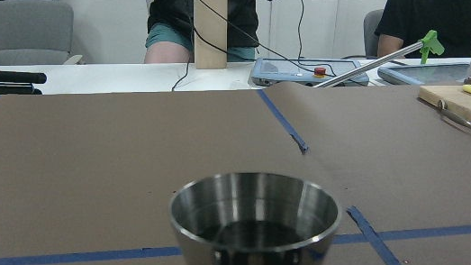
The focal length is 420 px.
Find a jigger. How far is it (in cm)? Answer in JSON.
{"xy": [255, 232], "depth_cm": 18.9}
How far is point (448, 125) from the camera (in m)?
0.53
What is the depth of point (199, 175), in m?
0.40
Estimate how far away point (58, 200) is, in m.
0.36
